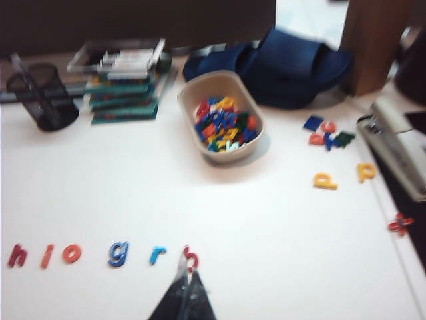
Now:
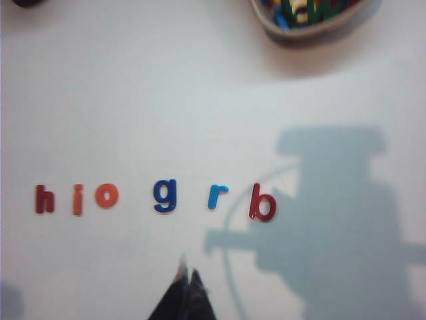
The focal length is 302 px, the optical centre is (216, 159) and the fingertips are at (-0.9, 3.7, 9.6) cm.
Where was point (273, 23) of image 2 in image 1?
[205, 149]
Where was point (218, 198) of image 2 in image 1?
[158, 256]
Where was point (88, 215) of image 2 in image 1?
[54, 268]
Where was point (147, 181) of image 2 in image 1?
[105, 244]
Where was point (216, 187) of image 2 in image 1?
[157, 248]
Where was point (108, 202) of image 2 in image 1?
[72, 258]
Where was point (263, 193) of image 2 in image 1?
[190, 251]
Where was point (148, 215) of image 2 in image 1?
[103, 268]
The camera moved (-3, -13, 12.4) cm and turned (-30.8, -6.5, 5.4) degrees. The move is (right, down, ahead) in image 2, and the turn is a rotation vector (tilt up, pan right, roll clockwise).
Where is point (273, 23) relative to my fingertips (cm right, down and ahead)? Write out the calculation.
Match in image 1: (205, 149)
Lens distortion: small
Without the rotation = (205, 149) rotated by (30.8, 6.5, -5.4) degrees = (231, -35)
Disparity in y = -35 − 23 = -58 px
Pixels from centre = -35 − 159 = -194 px
Depth = (focal length × move down − pixels from centre × move ahead) ÷ disparity = (302 × (-13) − (-194) × 12.4) ÷ (-58) = (-3926 − (-2405.6)) ÷ (-58) = -1520.4 ÷ (-58) = 26.2 cm
Right of the camera = (x − centre x) × depth ÷ focal length = (273 − 216) × 26.2 ÷ 302 = 4.9 cm
Down from the camera = (y − centre y) × depth ÷ focal length = (23 − 159) × 26.2 ÷ 302 = -11.8 cm
From the fingertips = (right, down, depth) − fingertips = (4.9, -11.8, 26.2) − (-0.9, 3.7, 9.6) = (5.8, -15.5, 16.6) cm
Between the fingers? no
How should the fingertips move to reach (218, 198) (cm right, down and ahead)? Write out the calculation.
Match in image 1: (158, 256)
Lens distortion: small
Without the rotation = (158, 256) rotated by (30.8, 6.5, -5.4) degrees = (196, 92)
Disparity in y = 92 − 198 = -106 px
Pixels from centre = 92 − 159 = -67 px
Depth = (focal length × move down − pixels from centre × move ahead) ÷ disparity = (302 × (-13) − (-67) × 12.4) ÷ (-106) = (-3926 − (-830.8)) ÷ (-106) = -3095.2 ÷ (-106) = 29.2 cm
Right of the camera = (x − centre x) × depth ÷ focal length = (218 − 216) × 29.2 ÷ 302 = 0.2 cm
Down from the camera = (y − centre y) × depth ÷ focal length = (198 − 159) × 29.2 ÷ 302 = 3.8 cm
From the fingertips = (right, down, depth) − fingertips = (0.2, 3.8, 29.2) − (-0.9, 3.7, 9.6) = (1.1, 0.1, 19.6) cm
Between the fingers? no
